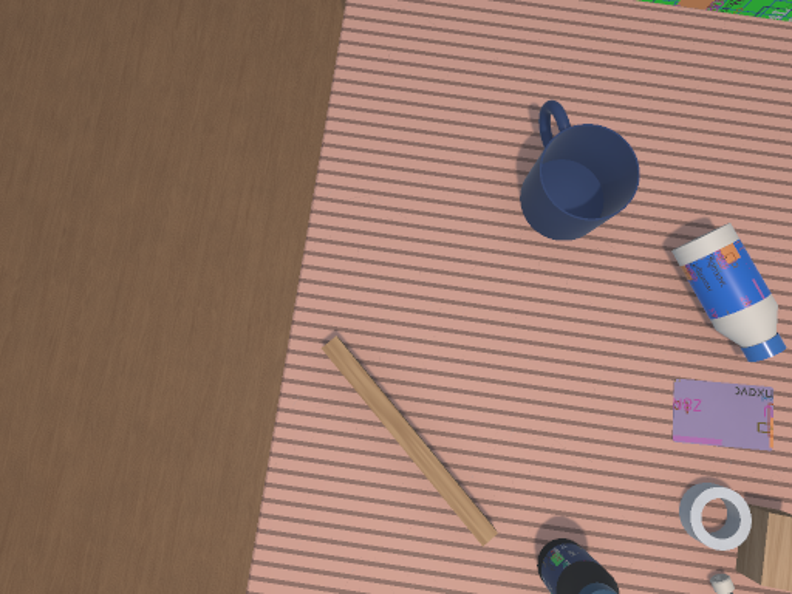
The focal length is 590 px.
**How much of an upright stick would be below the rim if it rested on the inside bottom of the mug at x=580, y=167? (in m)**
0.07 m

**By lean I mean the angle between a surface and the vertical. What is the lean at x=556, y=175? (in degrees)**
90°

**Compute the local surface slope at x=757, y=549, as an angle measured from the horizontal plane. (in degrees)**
89°

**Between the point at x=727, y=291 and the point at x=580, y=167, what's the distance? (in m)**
0.16 m

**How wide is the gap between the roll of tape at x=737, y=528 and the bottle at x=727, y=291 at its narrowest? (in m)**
0.11 m

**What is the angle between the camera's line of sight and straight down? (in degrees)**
7°

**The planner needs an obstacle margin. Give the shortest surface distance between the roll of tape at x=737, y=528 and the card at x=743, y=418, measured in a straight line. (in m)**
0.03 m

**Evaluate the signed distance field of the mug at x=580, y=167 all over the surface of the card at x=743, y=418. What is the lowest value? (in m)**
0.15 m

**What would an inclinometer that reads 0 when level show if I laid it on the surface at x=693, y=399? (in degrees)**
0°

